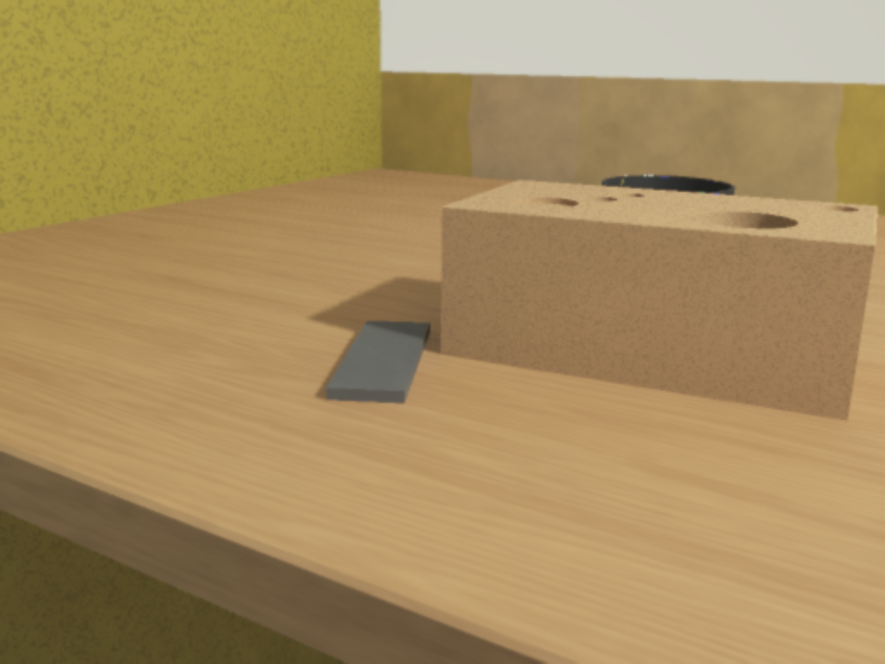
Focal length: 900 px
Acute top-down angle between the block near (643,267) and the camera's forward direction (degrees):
65 deg
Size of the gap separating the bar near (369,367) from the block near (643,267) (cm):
0.9 cm
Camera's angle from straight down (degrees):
73 deg
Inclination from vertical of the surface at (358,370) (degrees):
90 deg
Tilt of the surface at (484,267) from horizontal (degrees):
90 deg
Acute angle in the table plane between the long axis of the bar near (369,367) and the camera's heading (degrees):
5 deg
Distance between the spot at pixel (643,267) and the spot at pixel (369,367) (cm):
12.8 cm
